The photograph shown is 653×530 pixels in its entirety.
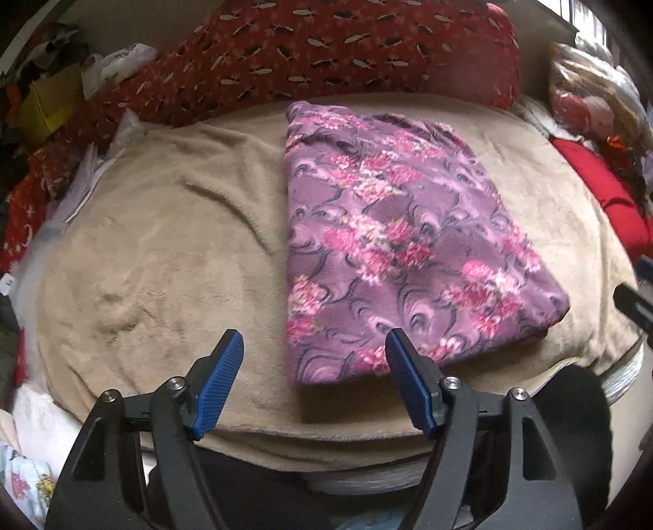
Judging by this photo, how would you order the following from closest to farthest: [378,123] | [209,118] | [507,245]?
[507,245], [378,123], [209,118]

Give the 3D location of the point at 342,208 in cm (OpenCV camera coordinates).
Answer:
(1.9, -4.3, 17.7)

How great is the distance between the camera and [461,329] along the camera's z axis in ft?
0.446

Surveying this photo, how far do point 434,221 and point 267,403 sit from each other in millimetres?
176

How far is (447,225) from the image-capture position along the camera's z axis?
0.165 m

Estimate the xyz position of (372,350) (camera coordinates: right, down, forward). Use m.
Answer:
(0.031, 0.046, 0.131)

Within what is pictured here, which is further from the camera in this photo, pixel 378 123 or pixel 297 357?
pixel 378 123

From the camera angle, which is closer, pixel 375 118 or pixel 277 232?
pixel 277 232

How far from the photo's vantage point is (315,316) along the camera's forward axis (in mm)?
141

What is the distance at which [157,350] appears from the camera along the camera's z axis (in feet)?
0.567

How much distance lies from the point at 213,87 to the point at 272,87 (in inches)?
5.53

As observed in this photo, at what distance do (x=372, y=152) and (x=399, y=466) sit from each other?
28.1 centimetres

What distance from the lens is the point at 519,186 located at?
23.9cm

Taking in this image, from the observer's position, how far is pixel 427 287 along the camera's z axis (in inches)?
6.04

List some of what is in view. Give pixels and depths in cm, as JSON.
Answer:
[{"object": "beige plush blanket", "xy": [163, 253], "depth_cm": 22.1}]

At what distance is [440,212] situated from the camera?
17.1 centimetres

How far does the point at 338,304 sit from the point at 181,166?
12.39 inches

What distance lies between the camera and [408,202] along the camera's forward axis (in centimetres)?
17.7
